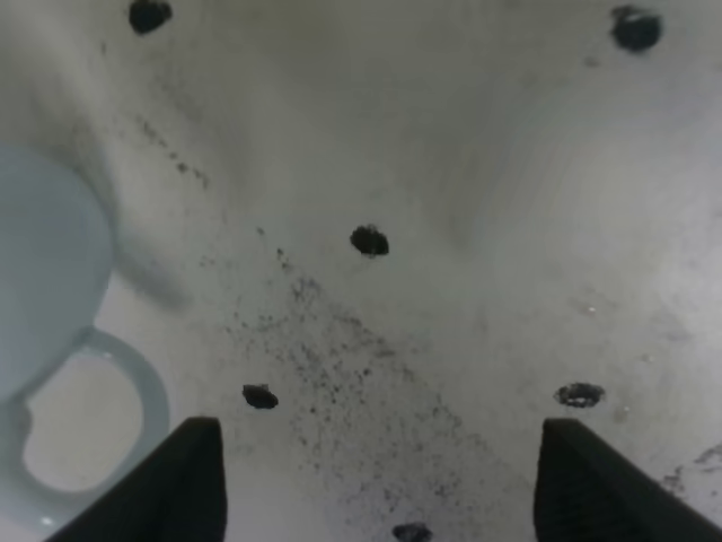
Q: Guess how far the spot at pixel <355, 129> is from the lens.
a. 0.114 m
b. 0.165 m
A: b
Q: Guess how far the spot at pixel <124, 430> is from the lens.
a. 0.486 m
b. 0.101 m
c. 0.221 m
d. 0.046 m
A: c
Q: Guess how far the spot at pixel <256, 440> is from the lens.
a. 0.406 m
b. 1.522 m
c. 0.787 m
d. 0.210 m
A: d
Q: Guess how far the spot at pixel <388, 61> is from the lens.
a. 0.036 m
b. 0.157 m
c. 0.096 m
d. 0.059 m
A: b
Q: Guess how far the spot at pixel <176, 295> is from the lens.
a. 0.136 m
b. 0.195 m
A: b
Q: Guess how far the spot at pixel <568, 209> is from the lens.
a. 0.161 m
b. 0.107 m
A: a
